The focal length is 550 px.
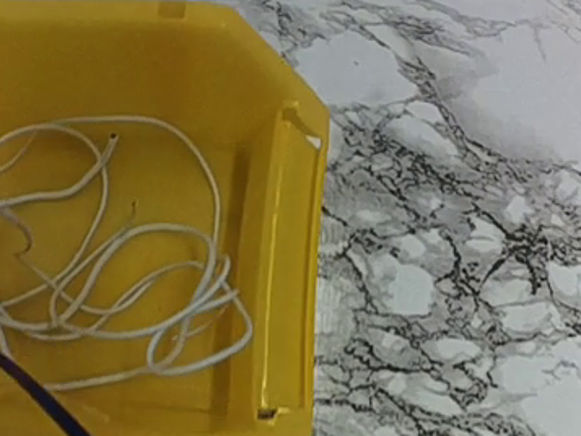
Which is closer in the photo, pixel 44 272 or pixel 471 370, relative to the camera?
pixel 44 272

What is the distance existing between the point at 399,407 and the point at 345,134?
0.114 metres

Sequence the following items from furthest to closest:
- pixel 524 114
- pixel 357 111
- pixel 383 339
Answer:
pixel 524 114, pixel 357 111, pixel 383 339

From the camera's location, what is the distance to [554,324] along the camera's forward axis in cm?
22.6

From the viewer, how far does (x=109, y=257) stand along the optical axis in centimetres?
19.3

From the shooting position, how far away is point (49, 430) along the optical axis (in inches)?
4.19

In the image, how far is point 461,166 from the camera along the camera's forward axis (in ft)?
0.776

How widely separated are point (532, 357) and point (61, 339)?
19.3cm

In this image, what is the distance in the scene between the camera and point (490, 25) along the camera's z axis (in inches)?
10.42

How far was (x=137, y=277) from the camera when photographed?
19.3cm

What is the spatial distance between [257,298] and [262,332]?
1.0cm

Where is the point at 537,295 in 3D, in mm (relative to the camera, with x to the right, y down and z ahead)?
(111, 34, 228)

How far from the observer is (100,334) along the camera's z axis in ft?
0.596

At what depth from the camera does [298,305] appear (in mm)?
167

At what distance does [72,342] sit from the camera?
0.597 ft

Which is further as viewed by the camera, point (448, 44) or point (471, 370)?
point (448, 44)

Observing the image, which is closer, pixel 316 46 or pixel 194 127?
pixel 194 127

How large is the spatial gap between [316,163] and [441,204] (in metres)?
0.074

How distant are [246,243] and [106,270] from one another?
2.34 inches

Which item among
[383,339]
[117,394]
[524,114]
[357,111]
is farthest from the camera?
[524,114]

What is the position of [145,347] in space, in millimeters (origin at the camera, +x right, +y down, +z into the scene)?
(-52, 46, 188)

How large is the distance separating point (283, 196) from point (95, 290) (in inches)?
3.07

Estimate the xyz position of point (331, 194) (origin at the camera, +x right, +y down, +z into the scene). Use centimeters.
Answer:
(1.6, -0.9, 22.0)
